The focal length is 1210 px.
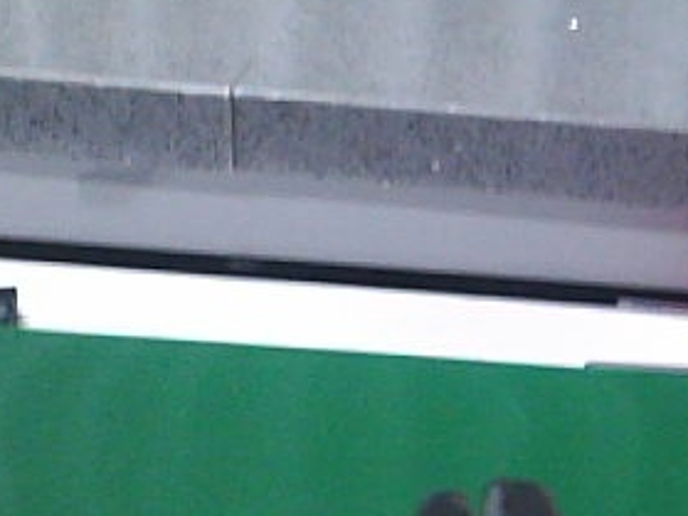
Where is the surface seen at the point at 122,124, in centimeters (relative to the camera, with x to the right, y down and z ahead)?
(-9.5, -5.8, 53.9)

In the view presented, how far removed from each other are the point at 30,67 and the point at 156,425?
0.246 metres

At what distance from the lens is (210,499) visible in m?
0.317

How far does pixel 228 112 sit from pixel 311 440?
22.3cm

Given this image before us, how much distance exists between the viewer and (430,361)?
37.6 cm

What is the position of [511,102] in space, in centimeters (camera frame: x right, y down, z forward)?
(7.3, -6.7, 52.2)

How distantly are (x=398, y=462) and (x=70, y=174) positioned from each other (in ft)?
0.959

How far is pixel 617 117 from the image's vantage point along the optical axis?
0.509 metres

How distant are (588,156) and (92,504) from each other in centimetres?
27.6

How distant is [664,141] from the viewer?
50.0 cm

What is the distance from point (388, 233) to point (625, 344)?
12.0 centimetres

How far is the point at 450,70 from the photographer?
1.826 ft

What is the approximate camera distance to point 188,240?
1.904 ft

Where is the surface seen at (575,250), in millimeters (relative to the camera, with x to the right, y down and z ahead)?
(106, -3, 550)

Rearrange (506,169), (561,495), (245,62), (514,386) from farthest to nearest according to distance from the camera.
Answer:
1. (245,62)
2. (506,169)
3. (514,386)
4. (561,495)

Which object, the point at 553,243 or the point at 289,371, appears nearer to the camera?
the point at 289,371

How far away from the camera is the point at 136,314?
0.550 meters

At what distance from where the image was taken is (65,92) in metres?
0.535

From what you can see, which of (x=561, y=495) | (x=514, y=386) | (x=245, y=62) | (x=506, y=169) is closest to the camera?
(x=561, y=495)

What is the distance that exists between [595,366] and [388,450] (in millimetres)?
79

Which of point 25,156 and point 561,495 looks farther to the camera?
point 25,156

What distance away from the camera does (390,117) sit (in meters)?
0.517

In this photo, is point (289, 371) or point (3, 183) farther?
point (3, 183)
